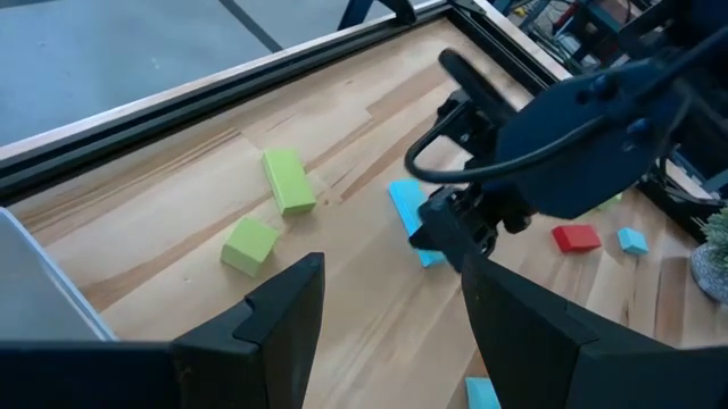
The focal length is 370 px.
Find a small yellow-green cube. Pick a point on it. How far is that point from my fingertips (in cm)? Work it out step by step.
Where the fingertips would meet: at (400, 272), depth: about 11.0 cm
Small yellow-green cube: at (251, 240), depth: about 26.3 cm
Forward = object depth - fingertip depth = 26.3 - 11.0 = 15.3 cm
Right of the fingertips: about -9.2 cm
Down from the fingertips: about 0.4 cm
Straight-line distance = sqrt(forward^2 + right^2 + down^2) = sqrt(15.3^2 + (-9.2)^2 + 0.4^2) = 17.9 cm
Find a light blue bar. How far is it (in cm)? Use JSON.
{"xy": [407, 197], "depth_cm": 36.9}
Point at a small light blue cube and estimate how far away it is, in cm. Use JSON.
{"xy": [633, 243], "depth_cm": 48.6}
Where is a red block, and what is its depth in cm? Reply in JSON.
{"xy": [577, 239], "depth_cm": 44.1}
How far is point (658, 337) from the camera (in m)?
0.43
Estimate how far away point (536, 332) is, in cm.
7.1
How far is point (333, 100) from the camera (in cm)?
41.5
